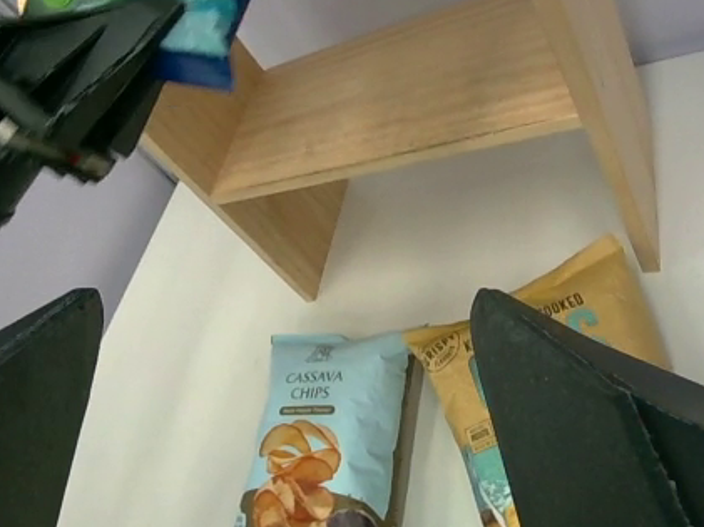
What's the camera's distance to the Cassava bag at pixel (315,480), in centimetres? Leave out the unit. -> 59.2
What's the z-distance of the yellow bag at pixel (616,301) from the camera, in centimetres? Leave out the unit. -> 55.1
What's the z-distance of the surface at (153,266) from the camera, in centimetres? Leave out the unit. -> 105.1
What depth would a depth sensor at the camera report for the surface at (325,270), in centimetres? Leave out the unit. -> 84.7
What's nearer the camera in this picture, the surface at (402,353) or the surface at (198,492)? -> surface at (402,353)
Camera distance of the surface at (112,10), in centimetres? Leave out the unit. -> 28.0
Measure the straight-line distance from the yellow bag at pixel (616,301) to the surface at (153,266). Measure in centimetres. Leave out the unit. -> 73.5
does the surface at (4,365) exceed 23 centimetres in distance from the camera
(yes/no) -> No
